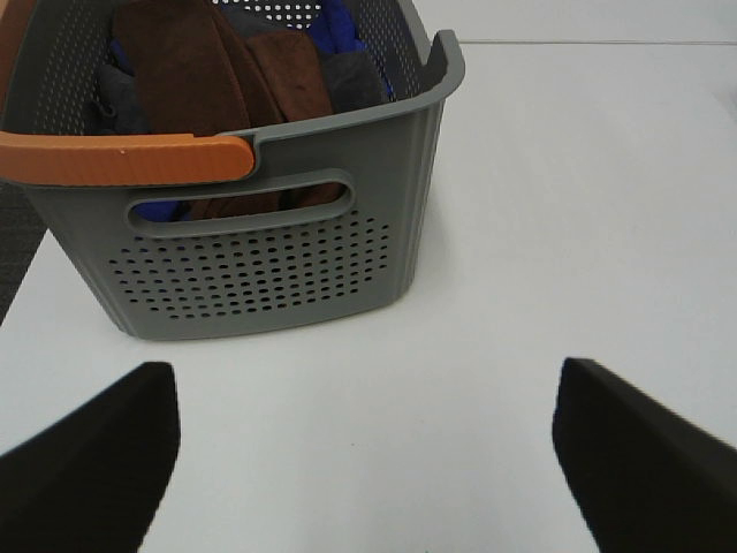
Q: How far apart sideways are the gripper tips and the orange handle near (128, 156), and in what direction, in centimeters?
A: 10.7 to the left
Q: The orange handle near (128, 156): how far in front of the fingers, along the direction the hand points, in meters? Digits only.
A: 0.160
